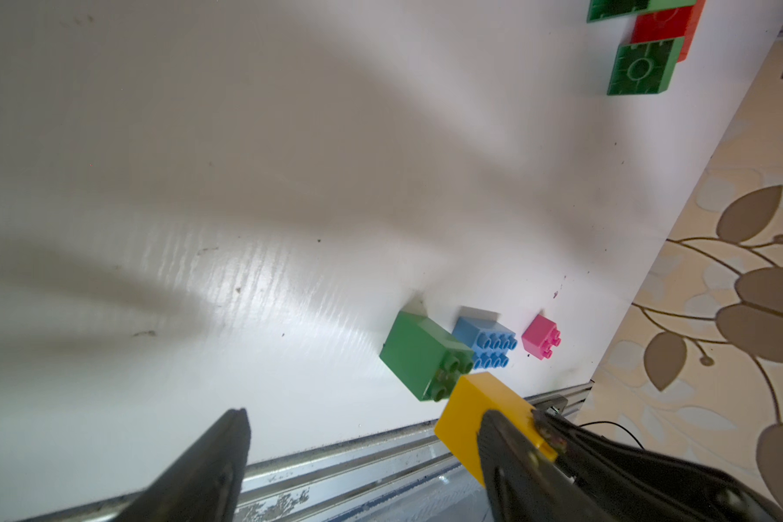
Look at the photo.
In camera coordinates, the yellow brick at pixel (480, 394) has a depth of 143 millimeters.
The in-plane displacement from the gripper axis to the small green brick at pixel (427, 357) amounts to 35 millimeters to the right and 30 millimeters down.
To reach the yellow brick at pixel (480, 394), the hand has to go right.
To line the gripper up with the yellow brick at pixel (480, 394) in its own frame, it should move 57 millimeters to the right and 31 millimeters down.
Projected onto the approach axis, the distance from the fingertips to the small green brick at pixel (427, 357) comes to 59 millimeters.
